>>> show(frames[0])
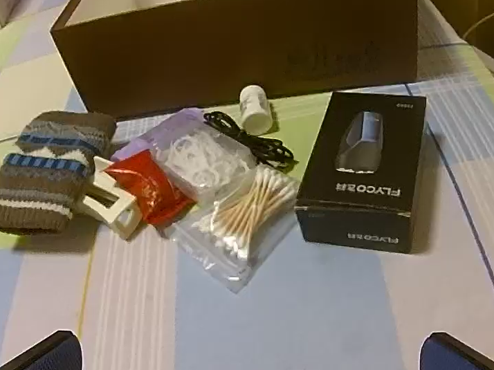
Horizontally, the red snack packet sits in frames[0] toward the left.
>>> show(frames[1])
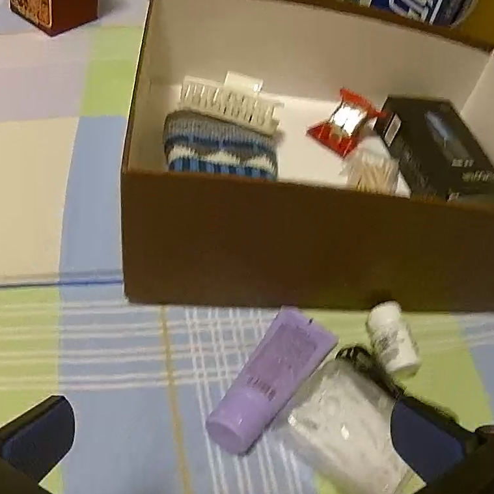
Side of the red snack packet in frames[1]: right.
